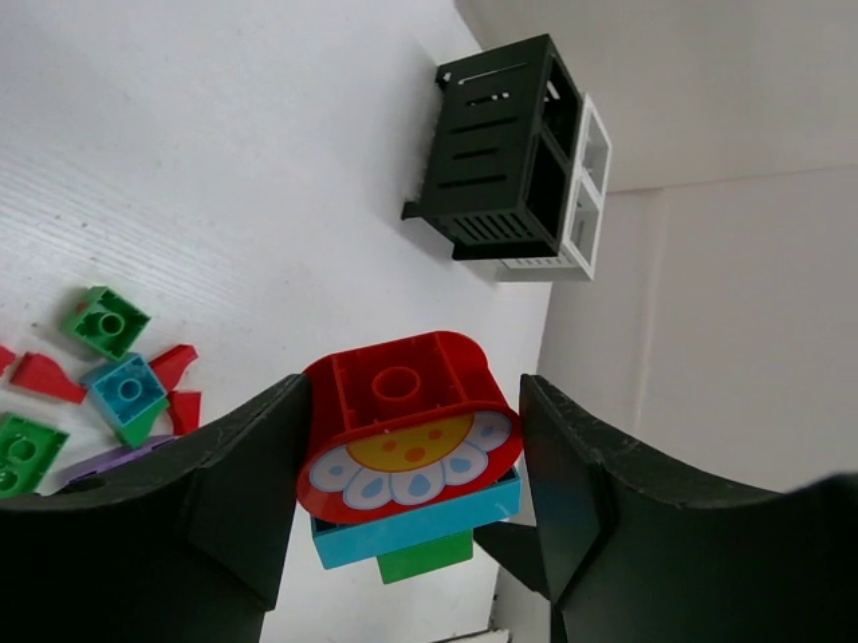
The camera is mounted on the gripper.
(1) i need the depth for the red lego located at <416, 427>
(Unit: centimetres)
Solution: Roughly 13.3cm
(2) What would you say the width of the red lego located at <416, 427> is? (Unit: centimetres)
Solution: Roughly 5.2cm
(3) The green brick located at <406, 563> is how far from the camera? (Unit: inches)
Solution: Roughly 6.7in
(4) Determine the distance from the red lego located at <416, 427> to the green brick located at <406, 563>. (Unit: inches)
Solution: Roughly 2.5in
